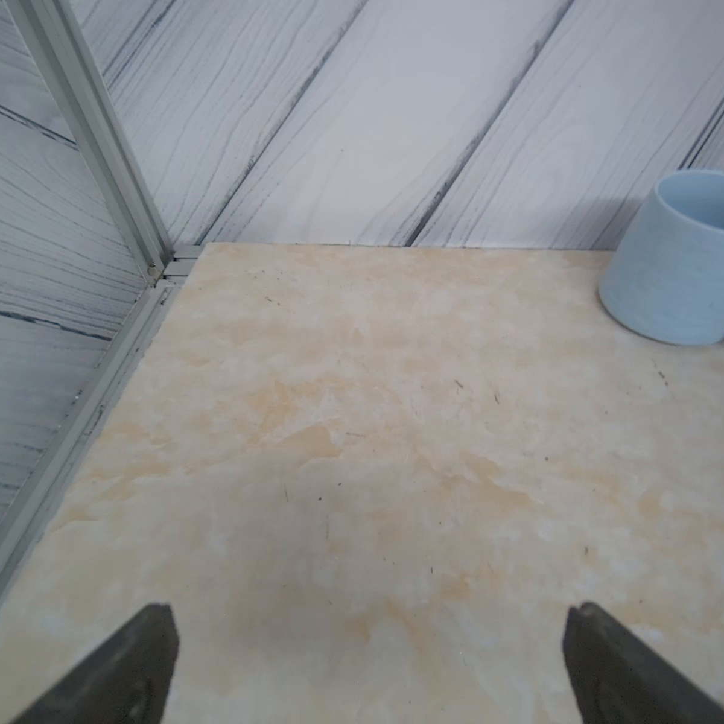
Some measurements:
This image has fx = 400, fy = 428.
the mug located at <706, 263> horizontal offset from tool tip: right: 9 inches
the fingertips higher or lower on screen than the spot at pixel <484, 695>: higher
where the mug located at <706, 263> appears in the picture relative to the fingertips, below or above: above
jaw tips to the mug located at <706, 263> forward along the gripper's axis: 8 inches
